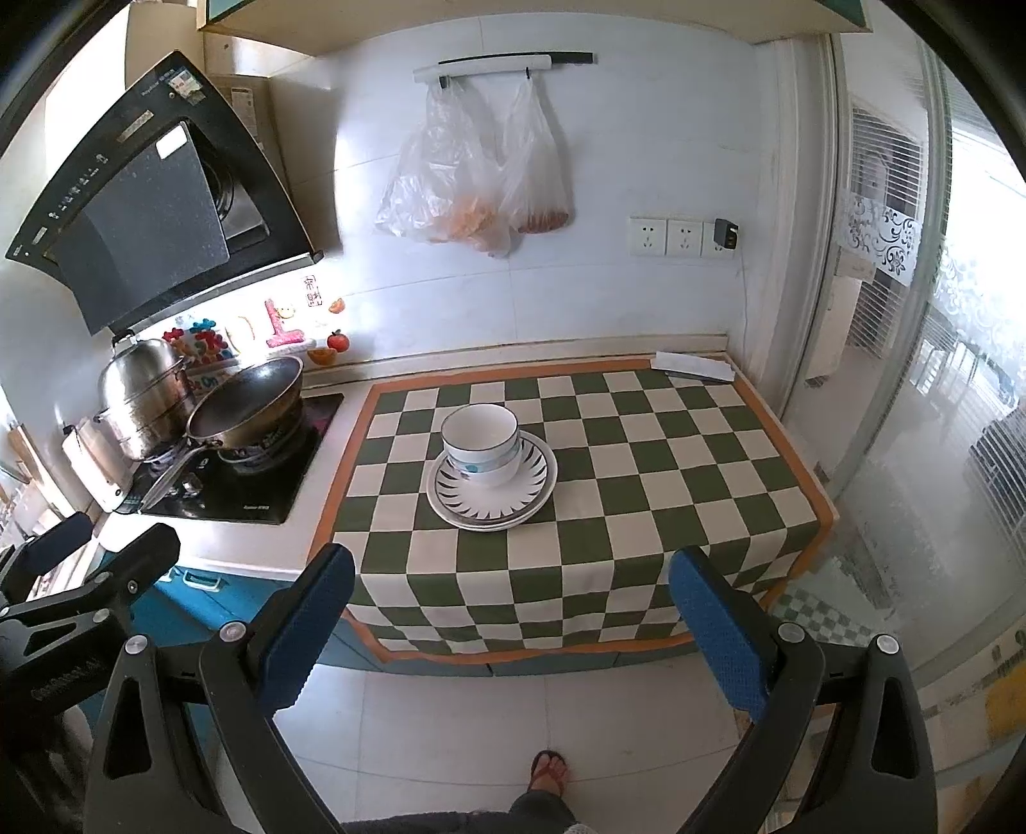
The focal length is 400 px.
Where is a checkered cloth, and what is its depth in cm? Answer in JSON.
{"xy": [667, 464], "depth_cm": 63.4}
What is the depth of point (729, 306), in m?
0.826
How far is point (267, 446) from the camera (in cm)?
69.3
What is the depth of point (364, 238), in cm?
72.2
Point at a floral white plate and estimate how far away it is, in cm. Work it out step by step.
Position in the image: (468, 505)
Edge pixels: (429, 502), (556, 468)
Span in pixels = √((556 − 429)² + (502 − 468)²) = 131 px
Actual span ≈ 19.5 cm
Distance = focal length × actual span / span in pixels = 400 × 19.5 / 131 = 59.5 cm
